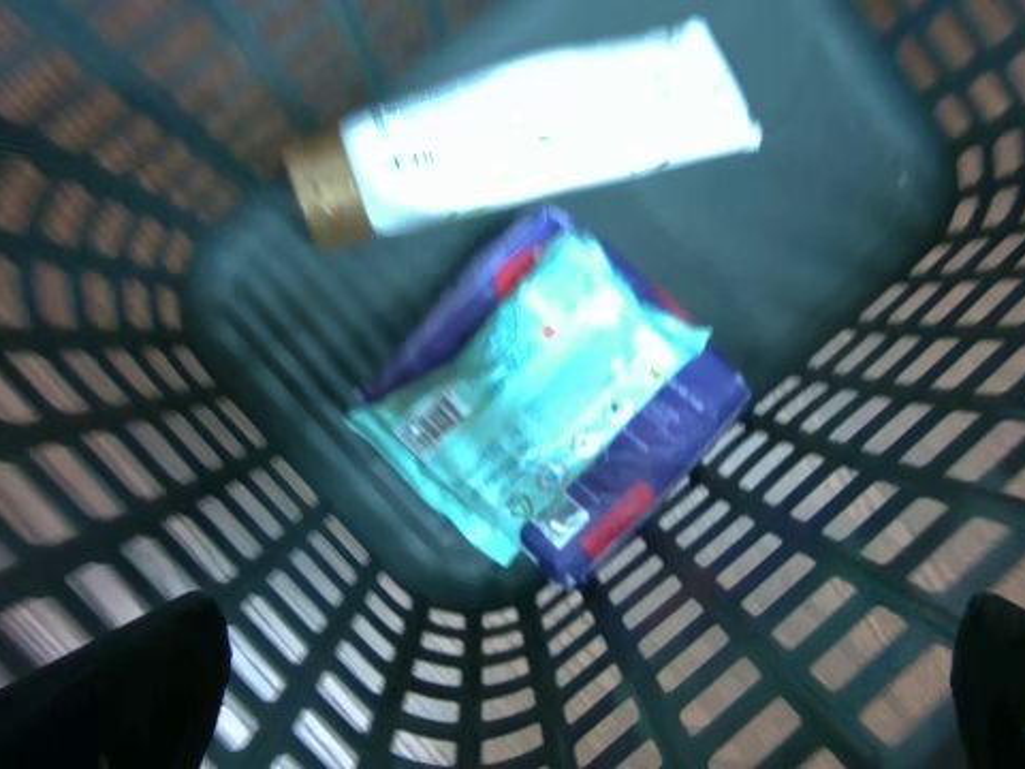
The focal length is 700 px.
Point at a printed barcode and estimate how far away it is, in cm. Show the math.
Pixel: (436, 419)
Opposite edges: (410, 446), (458, 398)
Apparent span = sqrt((458 - 410)^2 + (446 - 398)^2) = 68 px
Real span ≈ 2.7 cm
Distance = focal length * real span / apparent span = 700 * 2.7 / 68 = 27.8 cm
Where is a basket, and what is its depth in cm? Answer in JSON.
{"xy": [964, 270], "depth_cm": 30.7}
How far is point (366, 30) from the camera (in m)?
0.276
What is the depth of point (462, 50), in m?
0.333
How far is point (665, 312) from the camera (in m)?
0.290
